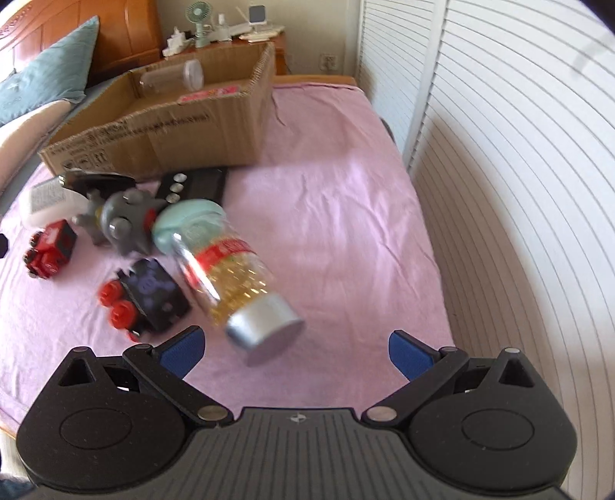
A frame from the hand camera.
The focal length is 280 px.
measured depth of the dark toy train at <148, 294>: 0.157 m
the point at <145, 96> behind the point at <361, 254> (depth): 0.181 m
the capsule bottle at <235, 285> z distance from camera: 0.144 m
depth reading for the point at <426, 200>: 0.583 m
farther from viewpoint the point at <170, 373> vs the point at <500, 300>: The point at <500, 300>
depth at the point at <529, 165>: 0.254 m
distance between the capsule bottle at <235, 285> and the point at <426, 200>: 0.561 m
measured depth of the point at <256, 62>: 0.361 m
